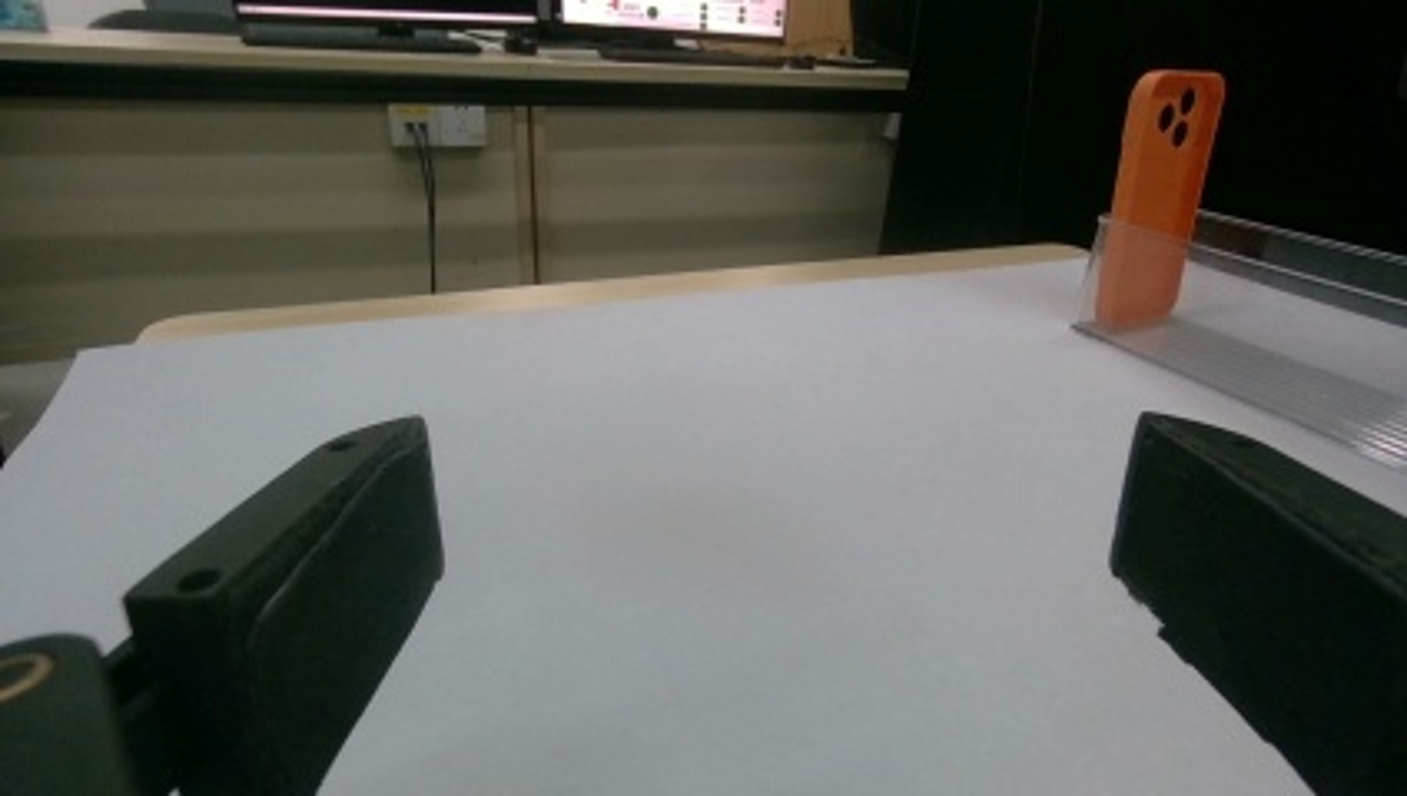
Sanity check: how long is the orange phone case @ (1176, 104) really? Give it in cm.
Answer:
It measures roughly 14.8 centimetres.
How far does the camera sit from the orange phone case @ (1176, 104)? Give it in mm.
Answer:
Close to 422 millimetres.
